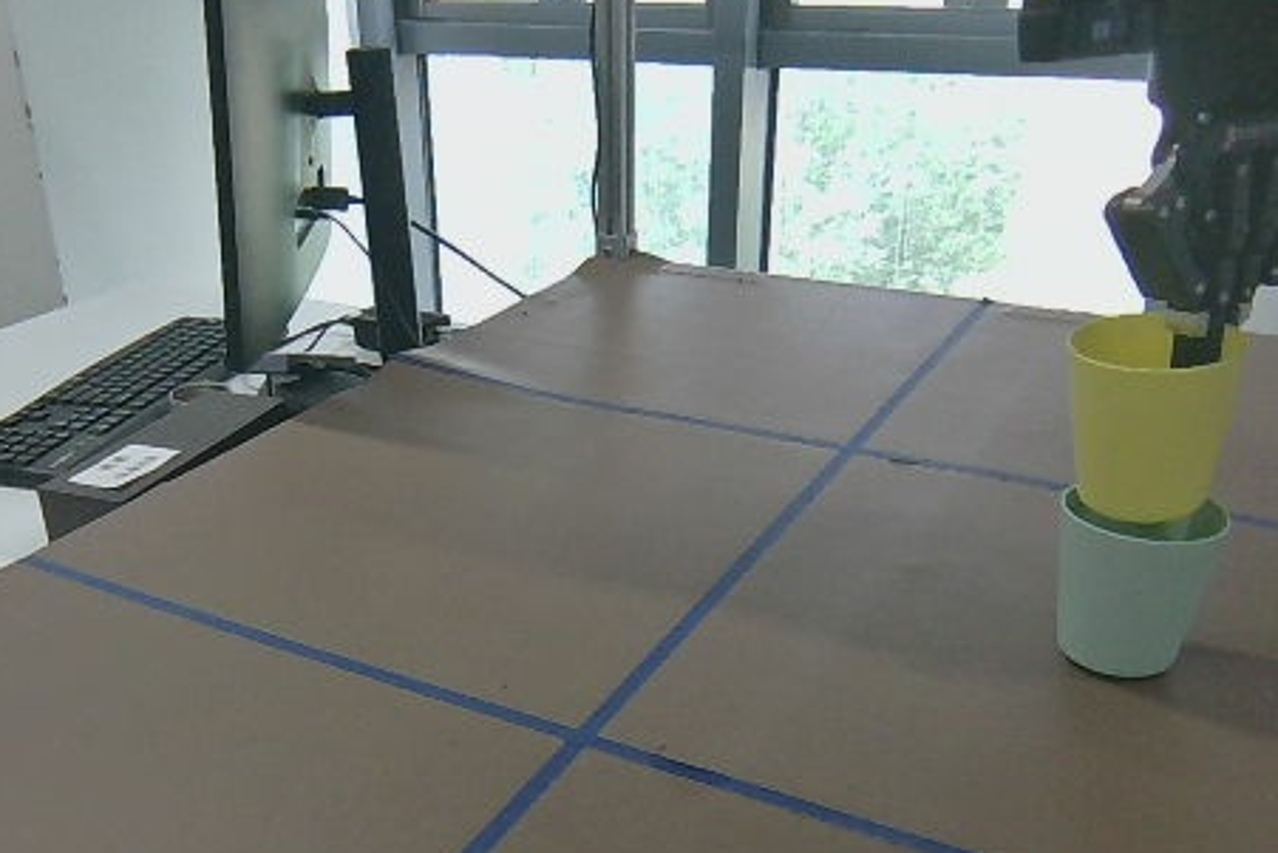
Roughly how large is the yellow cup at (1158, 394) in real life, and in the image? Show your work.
Physical span ~ 9.6 cm
Endpoints: (1158, 318), (1158, 520)
Span in the image = 520 - 318 = 202 px
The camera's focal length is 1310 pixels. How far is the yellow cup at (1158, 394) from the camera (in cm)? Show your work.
Distance from the camera = focal length * physical span / span in the image = 1310 * 9.6 / 202 = 62.3 cm
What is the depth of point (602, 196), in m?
1.350
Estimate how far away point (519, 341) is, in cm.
115.0
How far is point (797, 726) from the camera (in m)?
0.640
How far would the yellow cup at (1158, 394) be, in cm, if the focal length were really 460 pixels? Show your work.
Distance from the camera = focal length * physical span / span in the image = 460 * 9.6 / 202 = 21.9 cm
